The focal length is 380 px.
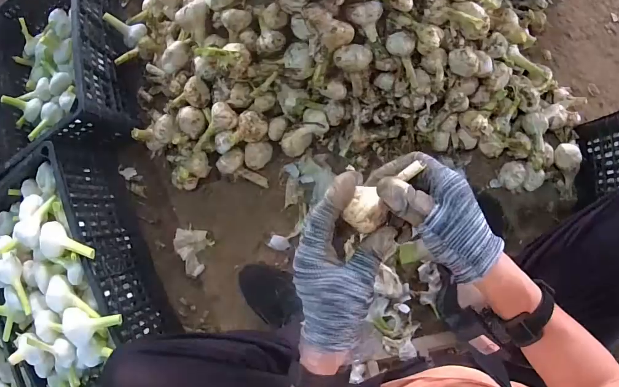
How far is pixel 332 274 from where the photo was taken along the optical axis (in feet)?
1.01

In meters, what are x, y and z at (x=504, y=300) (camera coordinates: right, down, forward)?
(0.172, 0.093, 0.293)

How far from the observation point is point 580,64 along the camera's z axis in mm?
767

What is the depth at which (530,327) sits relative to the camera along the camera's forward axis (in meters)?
0.28

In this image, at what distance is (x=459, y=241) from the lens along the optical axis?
0.929 ft

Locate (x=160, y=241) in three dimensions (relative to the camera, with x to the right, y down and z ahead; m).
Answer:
(-0.325, 0.098, 0.775)

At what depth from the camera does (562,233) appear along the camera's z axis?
425 millimetres

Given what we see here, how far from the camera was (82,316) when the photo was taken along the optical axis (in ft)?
1.67

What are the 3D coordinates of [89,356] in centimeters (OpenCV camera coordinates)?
(-39.7, 27.0, 53.8)

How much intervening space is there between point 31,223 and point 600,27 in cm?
143.4

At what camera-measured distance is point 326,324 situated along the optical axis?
309 millimetres

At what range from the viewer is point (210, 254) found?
76.3cm

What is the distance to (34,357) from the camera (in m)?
0.53
